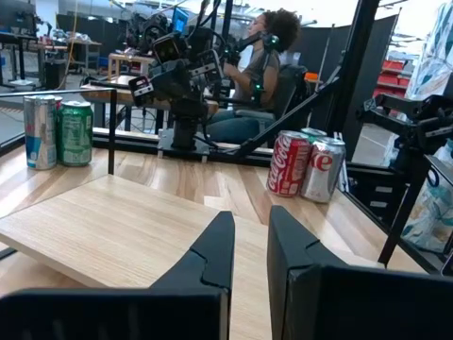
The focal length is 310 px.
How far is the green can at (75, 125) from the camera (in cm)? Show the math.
True span ≈ 12.8 cm
Edge pixels: (75, 101), (75, 165)
Span in the image = 165 - 101 = 64 px
Depth = focal length * true span / span in the image = 310 * 12.8 / 64 = 62.0 cm
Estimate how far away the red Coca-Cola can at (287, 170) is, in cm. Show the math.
True span ≈ 12.9 cm
Edge pixels: (282, 195), (295, 133)
Span in the image = sqrt((295 - 282)^2 + (195 - 133)^2) = 63 px
Depth = focal length * true span / span in the image = 310 * 12.9 / 63 = 63.5 cm
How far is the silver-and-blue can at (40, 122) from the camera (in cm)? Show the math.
True span ≈ 13.9 cm
Edge pixels: (40, 95), (40, 169)
Span in the image = 169 - 95 = 74 px
Depth = focal length * true span / span in the image = 310 * 13.9 / 74 = 58.2 cm
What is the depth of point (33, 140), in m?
0.561
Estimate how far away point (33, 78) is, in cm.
514.1
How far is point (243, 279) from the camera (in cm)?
30.5
